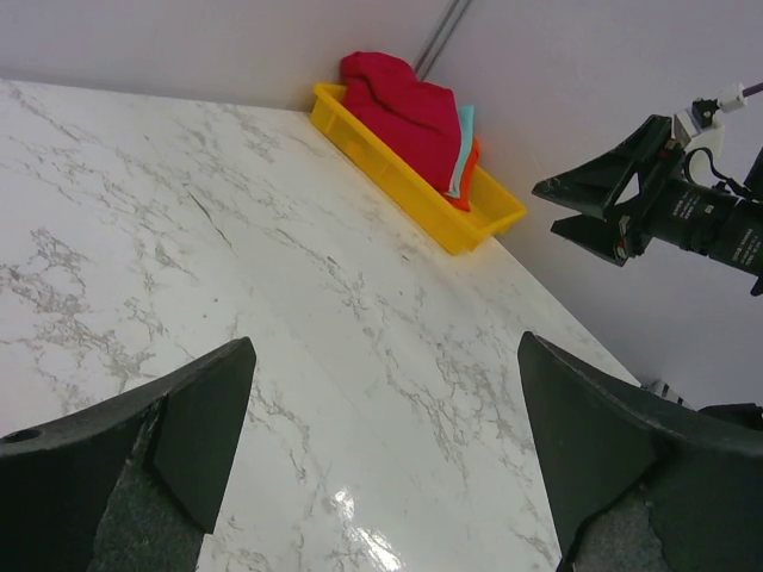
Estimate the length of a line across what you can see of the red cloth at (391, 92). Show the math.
True span ≈ 24.8 cm
Edges: (350, 55), (458, 154)
Span in the image = sqrt((458 - 350)^2 + (154 - 55)^2) = 147 px
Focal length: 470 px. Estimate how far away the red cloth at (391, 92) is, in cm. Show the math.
Distance = focal length * true span / span in the image = 470 * 24.8 / 147 = 79.3 cm
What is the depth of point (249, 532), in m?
0.305
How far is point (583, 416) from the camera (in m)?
0.099
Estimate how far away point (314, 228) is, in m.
0.580
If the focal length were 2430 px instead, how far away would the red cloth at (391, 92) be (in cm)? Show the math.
Distance = focal length * true span / span in the image = 2430 * 24.8 / 147 = 410.0 cm
